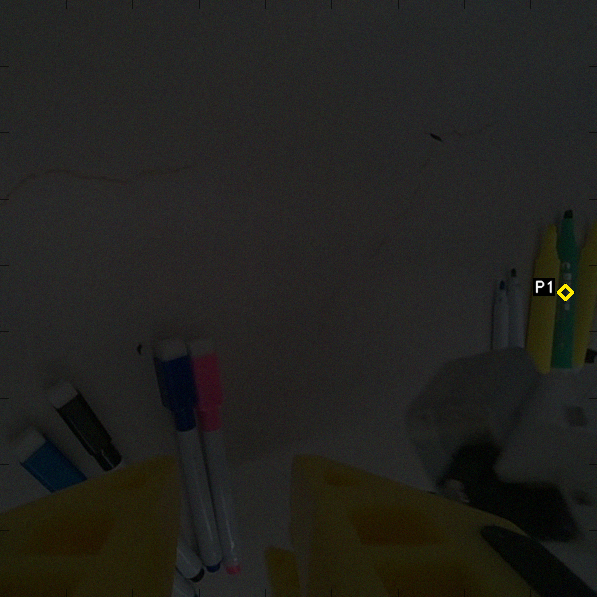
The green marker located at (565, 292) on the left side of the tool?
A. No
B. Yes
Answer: A
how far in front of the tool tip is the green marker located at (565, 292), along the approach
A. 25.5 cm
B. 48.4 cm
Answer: A
